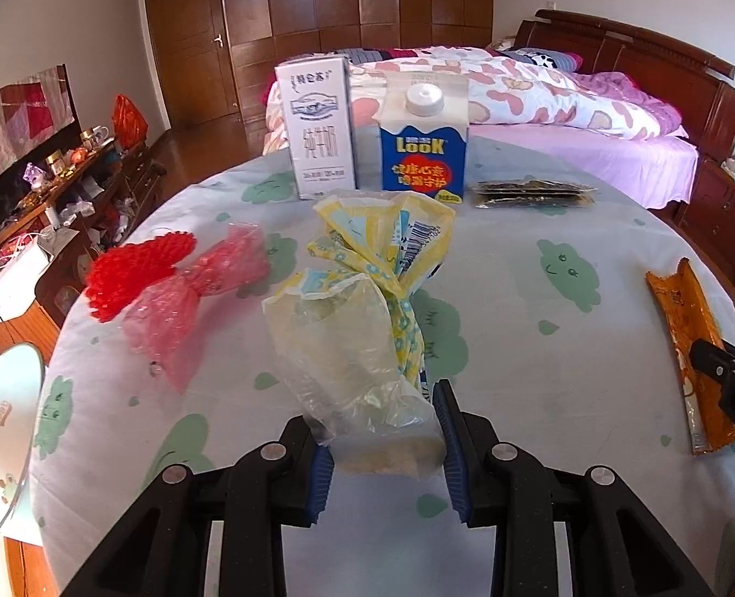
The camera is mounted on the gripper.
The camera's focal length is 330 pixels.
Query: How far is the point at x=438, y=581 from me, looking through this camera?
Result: 10 centimetres.
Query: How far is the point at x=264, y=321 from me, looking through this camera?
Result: 20 centimetres.
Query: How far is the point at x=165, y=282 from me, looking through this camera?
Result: 18 centimetres.
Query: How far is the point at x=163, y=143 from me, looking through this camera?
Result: 281 centimetres.
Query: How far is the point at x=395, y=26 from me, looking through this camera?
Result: 243 centimetres.
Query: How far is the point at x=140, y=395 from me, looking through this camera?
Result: 17 centimetres.
